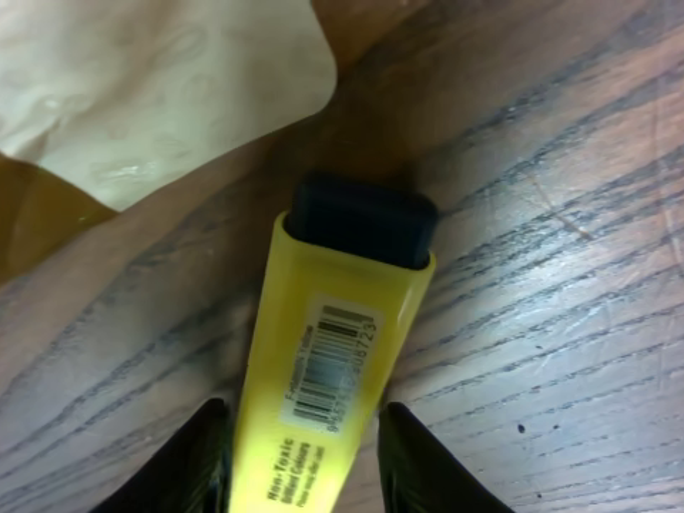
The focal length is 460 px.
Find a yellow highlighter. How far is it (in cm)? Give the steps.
Pixel: (351, 261)
Endpoints: (254, 338), (393, 365)
Size in pixels = √((393 - 254)² + (365 - 338)²) = 142 px
True size ≈ 2.4 cm
Distance = focal length · true size / size in pixels = 460 · 2.4 / 142 = 7.8 cm
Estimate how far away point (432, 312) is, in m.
0.092
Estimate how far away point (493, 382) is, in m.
0.098
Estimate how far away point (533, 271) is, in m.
0.085
